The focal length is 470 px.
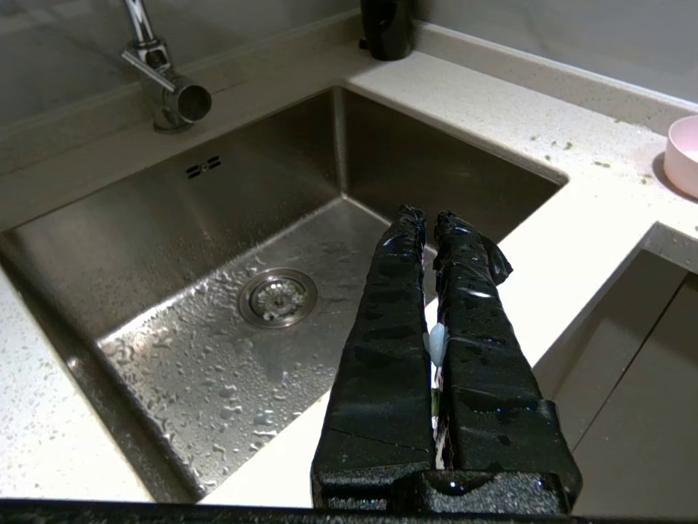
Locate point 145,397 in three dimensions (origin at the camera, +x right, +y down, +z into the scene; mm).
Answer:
(-228, 151, 541)

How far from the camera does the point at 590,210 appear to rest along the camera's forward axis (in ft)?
1.537

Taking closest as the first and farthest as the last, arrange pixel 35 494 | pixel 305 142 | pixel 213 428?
pixel 35 494
pixel 213 428
pixel 305 142

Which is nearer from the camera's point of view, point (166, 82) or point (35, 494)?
point (35, 494)

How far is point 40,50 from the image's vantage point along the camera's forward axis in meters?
0.542

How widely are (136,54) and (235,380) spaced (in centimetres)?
38.7

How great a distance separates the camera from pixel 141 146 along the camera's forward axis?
1.943ft

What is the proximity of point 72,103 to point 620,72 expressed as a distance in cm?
67.8

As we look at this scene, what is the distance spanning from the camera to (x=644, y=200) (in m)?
0.477

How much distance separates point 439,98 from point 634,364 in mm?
434

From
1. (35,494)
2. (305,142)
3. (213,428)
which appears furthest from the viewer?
(305,142)

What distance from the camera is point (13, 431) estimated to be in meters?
0.326

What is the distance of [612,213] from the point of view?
464mm

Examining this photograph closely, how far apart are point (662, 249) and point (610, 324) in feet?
0.429

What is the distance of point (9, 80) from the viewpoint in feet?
1.763

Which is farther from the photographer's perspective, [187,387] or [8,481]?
[187,387]

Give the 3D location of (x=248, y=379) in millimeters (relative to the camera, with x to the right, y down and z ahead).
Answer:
(-117, 137, 560)

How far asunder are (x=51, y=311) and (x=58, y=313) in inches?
1.49

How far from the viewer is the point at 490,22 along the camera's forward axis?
672 millimetres

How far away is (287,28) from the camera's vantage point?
2.393 feet

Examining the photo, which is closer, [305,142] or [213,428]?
[213,428]

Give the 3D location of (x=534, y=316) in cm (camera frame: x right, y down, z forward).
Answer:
(15.0, 4.4, 37.1)

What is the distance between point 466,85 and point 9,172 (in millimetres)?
592
